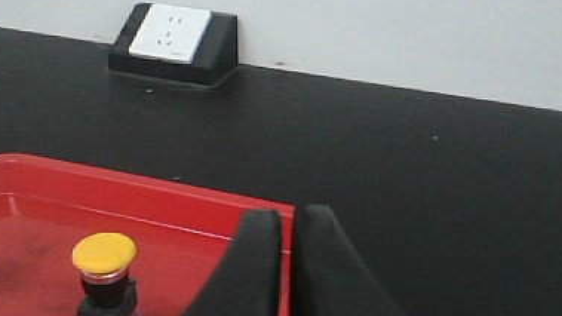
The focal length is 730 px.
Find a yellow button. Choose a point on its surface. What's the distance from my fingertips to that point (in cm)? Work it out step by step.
Where the fingertips would meet: at (284, 261), depth ≈ 12.0 cm
Yellow button: at (100, 254), depth ≈ 45.9 cm
Ahead = object depth - fingertip depth = 45.9 - 12.0 = 33.9 cm
Right of the fingertips ≈ -11.5 cm
Down from the fingertips ≈ 8.0 cm
Total distance = √(ahead² + right² + down²) = √(33.9² + (-11.5)² + 8.0²) = 36.7 cm
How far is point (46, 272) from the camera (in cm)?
56.0
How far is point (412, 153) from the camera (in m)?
0.76
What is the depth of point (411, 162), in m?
0.74
